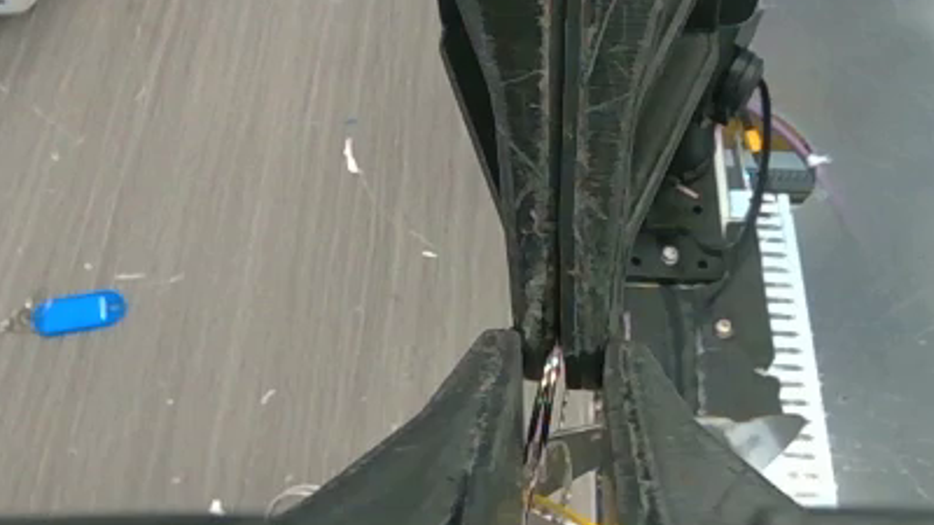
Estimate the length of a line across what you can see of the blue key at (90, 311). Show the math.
True size ≈ 5.2 cm
Opposite edges: (30, 320), (127, 306)
Size in pixels = √((127 − 30)² + (320 − 306)²) = 98 px
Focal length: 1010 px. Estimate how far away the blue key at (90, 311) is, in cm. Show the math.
Depth = focal length × true size / size in pixels = 1010 × 5.2 / 98 = 53.6 cm
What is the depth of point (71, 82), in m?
0.654
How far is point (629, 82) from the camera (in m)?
0.138
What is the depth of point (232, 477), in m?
0.515
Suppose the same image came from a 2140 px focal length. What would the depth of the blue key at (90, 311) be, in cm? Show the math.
Depth = focal length × true size / size in pixels = 2140 × 5.2 / 98 = 113.6 cm
